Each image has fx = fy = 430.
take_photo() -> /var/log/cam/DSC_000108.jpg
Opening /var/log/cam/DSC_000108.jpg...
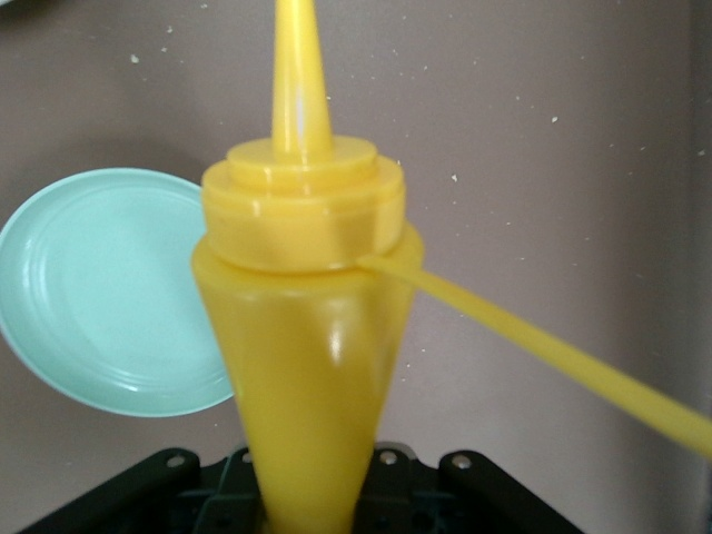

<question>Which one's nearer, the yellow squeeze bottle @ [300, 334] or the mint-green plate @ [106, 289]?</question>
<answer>yellow squeeze bottle</answer>
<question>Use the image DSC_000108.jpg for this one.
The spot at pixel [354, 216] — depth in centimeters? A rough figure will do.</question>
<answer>27</answer>
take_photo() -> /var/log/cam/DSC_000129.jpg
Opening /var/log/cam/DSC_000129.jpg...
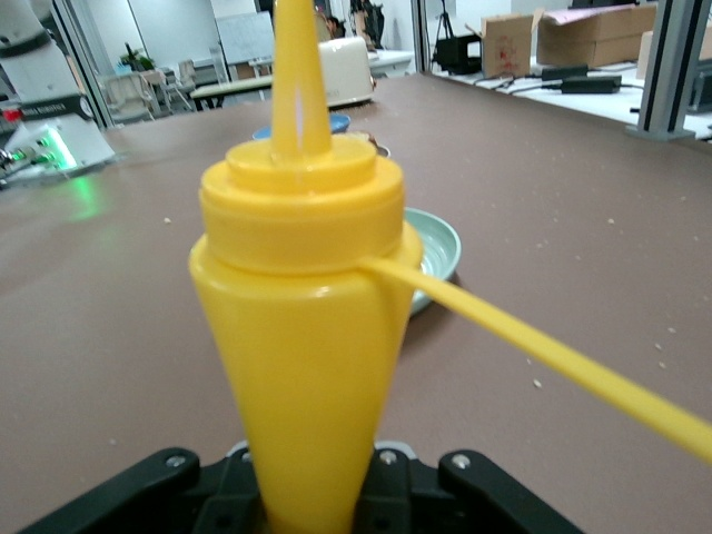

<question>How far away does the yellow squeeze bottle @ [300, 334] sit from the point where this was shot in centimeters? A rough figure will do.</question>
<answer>6</answer>
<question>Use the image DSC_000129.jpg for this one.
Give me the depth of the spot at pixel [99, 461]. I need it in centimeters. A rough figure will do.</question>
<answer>23</answer>
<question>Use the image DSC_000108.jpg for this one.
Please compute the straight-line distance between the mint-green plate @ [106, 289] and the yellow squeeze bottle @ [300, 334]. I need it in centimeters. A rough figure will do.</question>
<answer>30</answer>
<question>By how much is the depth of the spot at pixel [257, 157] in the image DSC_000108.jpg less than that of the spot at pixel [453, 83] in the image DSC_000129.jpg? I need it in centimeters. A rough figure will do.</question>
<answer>116</answer>
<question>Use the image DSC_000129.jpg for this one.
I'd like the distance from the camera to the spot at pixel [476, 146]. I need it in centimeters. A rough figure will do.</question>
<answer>66</answer>
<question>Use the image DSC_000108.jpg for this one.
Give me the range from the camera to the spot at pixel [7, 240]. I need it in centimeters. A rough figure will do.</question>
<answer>29</answer>
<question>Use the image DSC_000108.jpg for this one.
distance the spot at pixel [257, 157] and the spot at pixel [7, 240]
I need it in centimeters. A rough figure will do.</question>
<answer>27</answer>
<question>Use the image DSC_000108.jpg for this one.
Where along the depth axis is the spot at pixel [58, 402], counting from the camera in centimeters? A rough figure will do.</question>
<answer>36</answer>
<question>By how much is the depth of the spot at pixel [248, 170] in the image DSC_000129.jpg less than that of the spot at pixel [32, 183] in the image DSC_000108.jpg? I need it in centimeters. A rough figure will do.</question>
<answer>23</answer>
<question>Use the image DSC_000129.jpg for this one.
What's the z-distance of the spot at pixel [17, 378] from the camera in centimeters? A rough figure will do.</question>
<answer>31</answer>
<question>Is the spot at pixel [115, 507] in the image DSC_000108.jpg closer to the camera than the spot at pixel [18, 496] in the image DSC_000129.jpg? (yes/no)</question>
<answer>yes</answer>
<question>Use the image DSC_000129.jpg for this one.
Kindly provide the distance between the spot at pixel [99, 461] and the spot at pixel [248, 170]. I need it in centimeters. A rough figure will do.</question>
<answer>24</answer>
